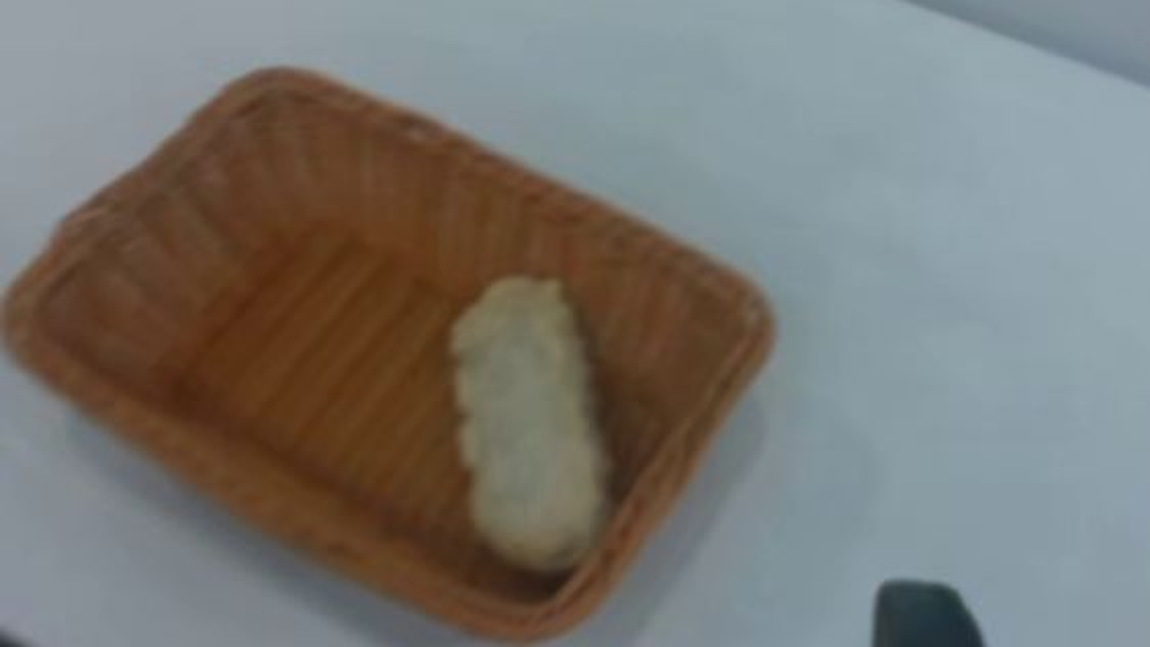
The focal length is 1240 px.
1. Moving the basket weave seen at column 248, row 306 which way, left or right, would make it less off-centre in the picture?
right
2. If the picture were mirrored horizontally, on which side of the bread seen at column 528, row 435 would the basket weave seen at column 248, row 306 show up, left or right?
right
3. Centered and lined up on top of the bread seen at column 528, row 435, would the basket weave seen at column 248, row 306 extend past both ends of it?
yes
